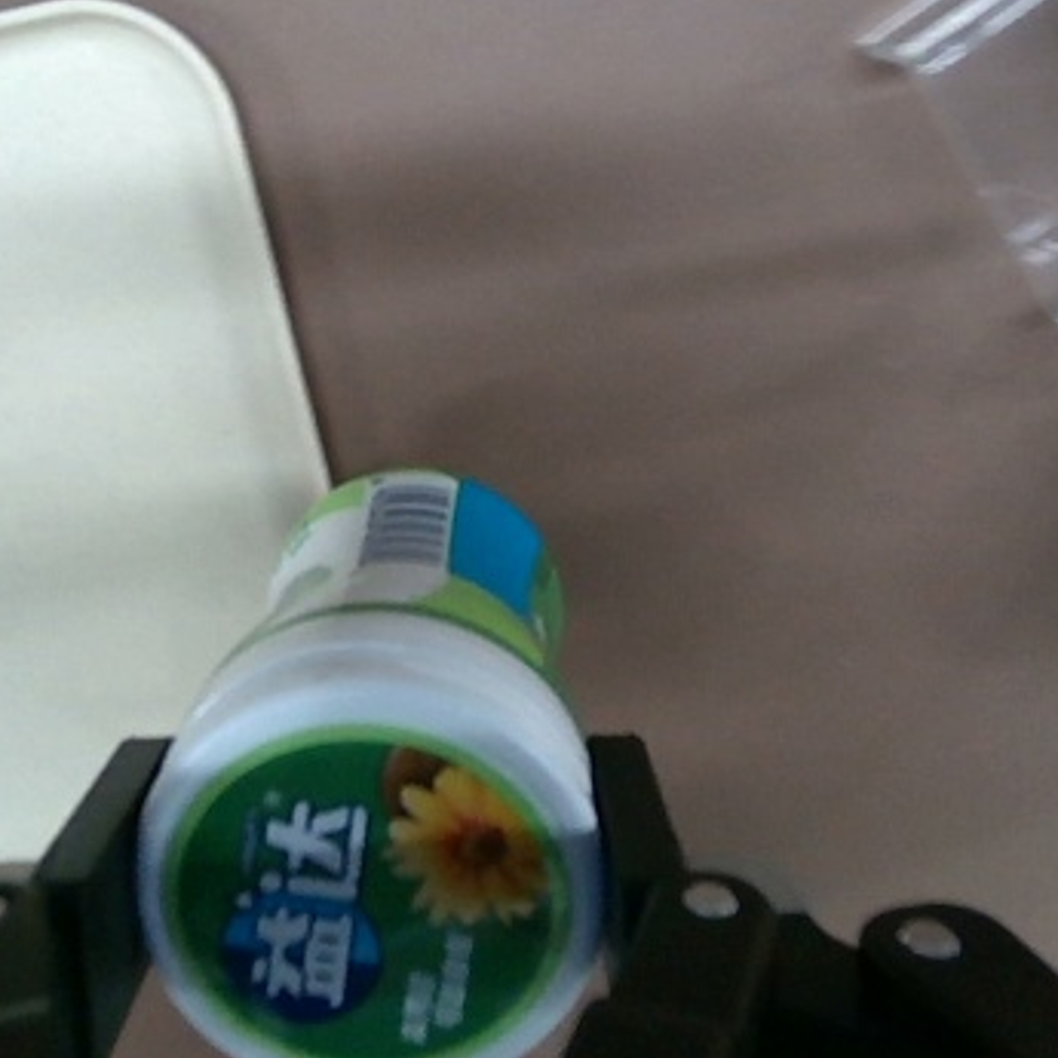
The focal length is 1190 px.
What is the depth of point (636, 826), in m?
0.120
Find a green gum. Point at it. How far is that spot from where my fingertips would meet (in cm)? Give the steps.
Where the fingertips would meet: pixel (390, 782), depth ≈ 15.5 cm
Green gum: pixel (372, 844), depth ≈ 13.4 cm
Ahead = object depth − fingertip depth = 13.4 − 15.5 = -2.1 cm
Right of the fingertips ≈ -0.1 cm
Down from the fingertips ≈ 0.0 cm
Total distance = √(ahead² + right² + down²) = √((-2.1)² + (-0.1)² + 0.0²) = 2.1 cm
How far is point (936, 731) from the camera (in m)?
0.340
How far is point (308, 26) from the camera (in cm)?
28.3
